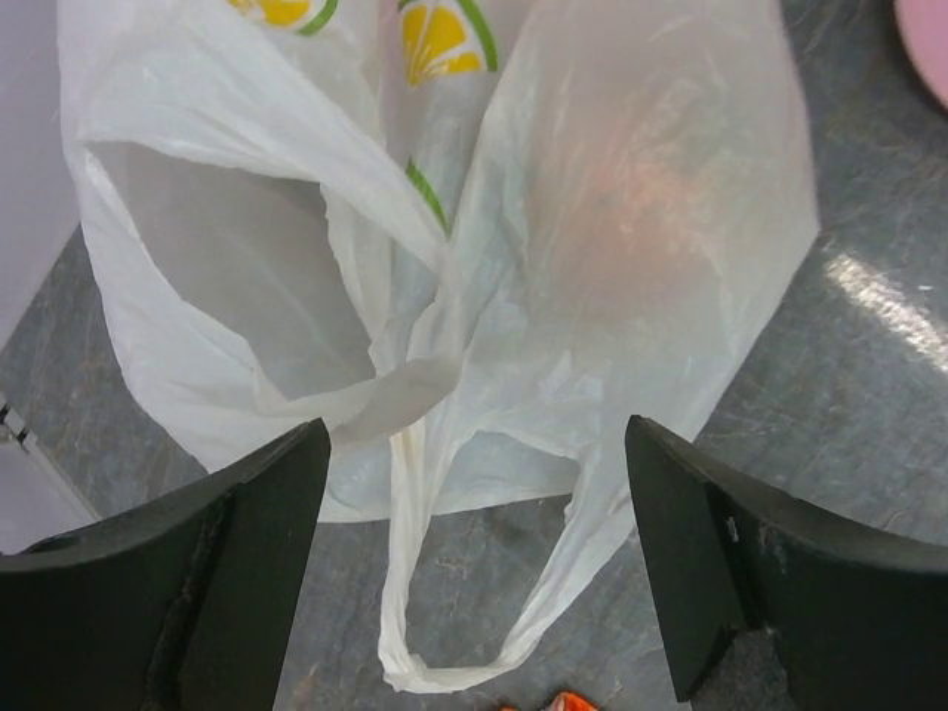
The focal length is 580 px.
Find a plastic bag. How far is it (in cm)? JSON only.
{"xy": [565, 230], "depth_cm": 25.0}
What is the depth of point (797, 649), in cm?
6.9
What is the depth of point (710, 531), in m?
0.096
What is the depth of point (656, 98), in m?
0.228
